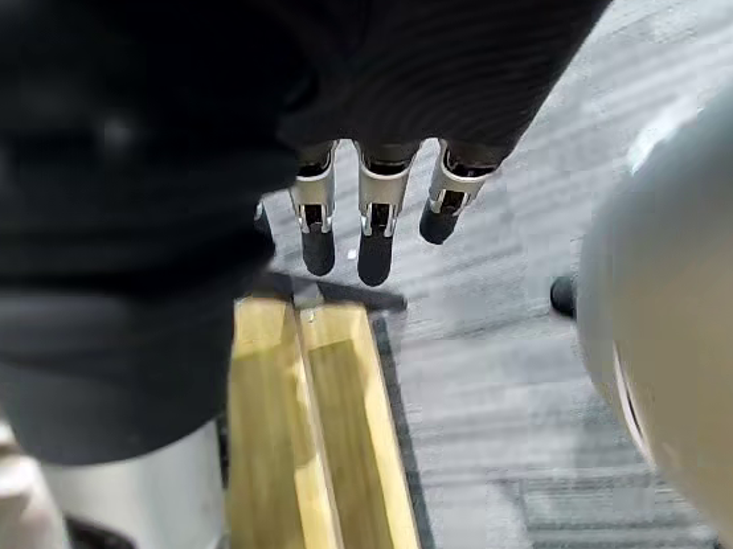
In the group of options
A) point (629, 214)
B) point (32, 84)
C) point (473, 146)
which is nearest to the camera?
point (32, 84)

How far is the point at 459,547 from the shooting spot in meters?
0.579

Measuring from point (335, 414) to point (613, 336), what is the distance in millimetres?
446

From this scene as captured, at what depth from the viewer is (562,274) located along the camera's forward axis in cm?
54.7

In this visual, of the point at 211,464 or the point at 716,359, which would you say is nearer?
the point at 211,464

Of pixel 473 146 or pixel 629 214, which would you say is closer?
pixel 473 146

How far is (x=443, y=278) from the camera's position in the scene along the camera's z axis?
61.9 centimetres

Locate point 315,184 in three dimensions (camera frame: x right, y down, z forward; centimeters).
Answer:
(-1.7, -2.9, 13.0)

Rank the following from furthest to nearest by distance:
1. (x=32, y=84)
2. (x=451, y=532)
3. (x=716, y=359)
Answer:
(x=451, y=532)
(x=716, y=359)
(x=32, y=84)

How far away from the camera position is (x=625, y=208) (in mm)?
160

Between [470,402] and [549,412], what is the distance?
0.104m

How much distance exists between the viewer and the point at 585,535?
20.22 inches

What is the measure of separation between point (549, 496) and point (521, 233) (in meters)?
0.358

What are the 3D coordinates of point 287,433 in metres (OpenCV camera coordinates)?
(-0.077, 0.155, 0.380)

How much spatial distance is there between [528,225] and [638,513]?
1.266ft

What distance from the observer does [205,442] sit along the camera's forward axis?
6.1 cm

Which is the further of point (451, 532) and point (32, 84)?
point (451, 532)

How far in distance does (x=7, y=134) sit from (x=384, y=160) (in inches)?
3.75

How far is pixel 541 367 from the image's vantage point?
550 millimetres

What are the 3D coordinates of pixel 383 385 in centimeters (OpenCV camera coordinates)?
(2.2, 15.3, 54.4)

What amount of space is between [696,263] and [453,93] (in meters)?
0.116

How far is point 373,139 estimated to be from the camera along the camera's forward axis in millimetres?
78

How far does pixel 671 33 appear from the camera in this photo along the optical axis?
51.8 centimetres
